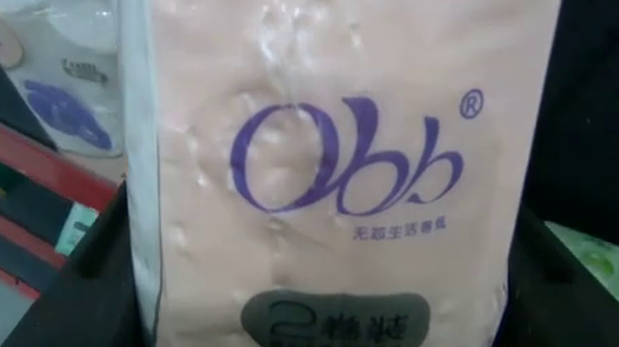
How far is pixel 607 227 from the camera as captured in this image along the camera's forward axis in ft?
1.495

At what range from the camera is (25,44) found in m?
0.270

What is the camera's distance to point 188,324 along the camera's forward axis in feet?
0.244

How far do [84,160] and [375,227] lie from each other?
14.31 inches

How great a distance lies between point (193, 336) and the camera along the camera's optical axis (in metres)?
0.075

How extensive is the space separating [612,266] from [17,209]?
0.892 meters

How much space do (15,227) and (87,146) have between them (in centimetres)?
58.1

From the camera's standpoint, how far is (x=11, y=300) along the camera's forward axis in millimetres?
1217

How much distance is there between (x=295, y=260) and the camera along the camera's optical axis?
7.1 centimetres

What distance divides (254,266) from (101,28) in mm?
223

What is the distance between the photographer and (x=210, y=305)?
7.3 cm

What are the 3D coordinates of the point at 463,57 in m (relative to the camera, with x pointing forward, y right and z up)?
(0.064, 0.021, 0.016)

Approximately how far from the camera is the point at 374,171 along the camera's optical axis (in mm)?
67

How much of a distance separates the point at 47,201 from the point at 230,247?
89.2 cm

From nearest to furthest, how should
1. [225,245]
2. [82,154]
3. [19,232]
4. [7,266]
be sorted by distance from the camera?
[225,245]
[82,154]
[19,232]
[7,266]

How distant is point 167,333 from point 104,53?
0.216 m

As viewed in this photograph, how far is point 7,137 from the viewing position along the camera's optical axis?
0.439m

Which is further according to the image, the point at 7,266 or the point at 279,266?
the point at 7,266

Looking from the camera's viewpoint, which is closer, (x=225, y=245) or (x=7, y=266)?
(x=225, y=245)

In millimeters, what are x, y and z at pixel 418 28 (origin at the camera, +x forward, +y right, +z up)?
(61, 14, 19)

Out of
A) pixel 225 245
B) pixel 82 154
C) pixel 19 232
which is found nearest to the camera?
pixel 225 245

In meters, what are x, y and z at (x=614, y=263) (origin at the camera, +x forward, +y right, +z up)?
(0.304, 0.189, -0.056)
